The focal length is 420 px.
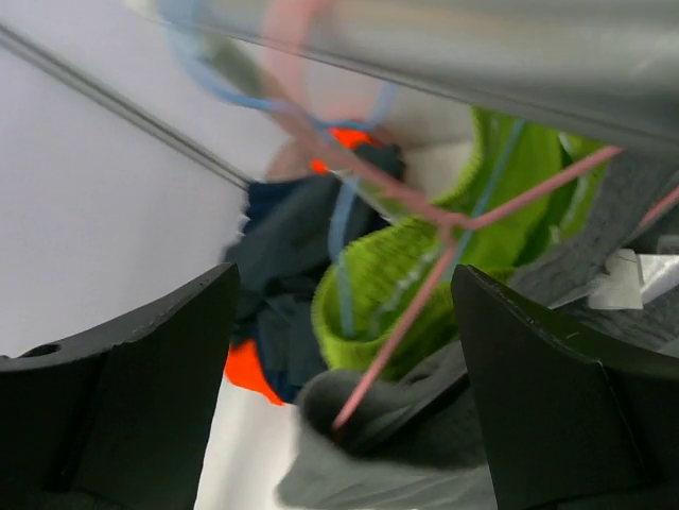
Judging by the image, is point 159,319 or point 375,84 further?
point 375,84

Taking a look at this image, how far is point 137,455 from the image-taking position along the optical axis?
0.277 ft

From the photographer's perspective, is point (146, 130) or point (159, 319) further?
point (146, 130)

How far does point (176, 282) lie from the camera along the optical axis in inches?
35.69

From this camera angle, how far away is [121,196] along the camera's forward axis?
82.3cm

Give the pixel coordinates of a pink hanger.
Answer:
[407,318]

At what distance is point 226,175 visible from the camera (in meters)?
0.838

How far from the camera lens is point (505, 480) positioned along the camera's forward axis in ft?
0.345

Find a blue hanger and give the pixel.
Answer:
[340, 234]

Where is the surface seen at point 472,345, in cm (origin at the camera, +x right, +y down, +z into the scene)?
(4.1, 3.0, 12.9)

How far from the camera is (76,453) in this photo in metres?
0.067

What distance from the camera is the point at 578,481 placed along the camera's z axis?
74 mm

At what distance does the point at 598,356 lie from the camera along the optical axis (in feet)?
0.234

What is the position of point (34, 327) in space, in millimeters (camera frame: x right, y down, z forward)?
(-523, 135, 697)

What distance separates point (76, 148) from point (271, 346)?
0.530 m

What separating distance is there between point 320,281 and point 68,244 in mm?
499

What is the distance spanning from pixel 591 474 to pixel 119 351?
0.088 m

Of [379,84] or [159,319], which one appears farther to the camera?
[379,84]

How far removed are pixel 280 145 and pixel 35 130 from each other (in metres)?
0.425

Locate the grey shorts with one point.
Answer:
(424, 456)
